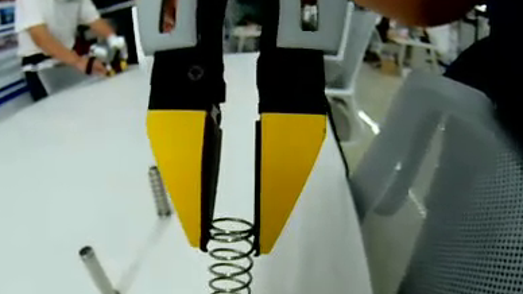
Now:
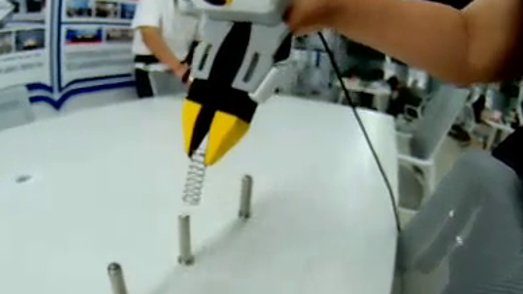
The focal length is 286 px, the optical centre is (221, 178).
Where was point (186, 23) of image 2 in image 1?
[68, 11]
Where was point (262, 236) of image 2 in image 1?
hidden
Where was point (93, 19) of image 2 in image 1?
out of view
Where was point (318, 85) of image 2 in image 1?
hidden
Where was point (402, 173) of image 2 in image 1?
hidden
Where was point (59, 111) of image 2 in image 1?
out of view
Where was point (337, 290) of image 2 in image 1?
[304, 279]
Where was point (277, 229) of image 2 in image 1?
hidden
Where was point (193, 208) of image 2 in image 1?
[105, 221]
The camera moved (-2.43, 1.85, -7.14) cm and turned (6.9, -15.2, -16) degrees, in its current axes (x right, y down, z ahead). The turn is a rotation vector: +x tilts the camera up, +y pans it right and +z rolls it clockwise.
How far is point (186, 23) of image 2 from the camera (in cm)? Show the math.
In image 1: (68, 11)
Lens distortion: too large to triangulate
Estimated depth ≈ 142.2 cm
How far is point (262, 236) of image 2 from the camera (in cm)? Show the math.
In image 1: hidden, so can't triangulate
Estimated depth ≈ 34.2 cm
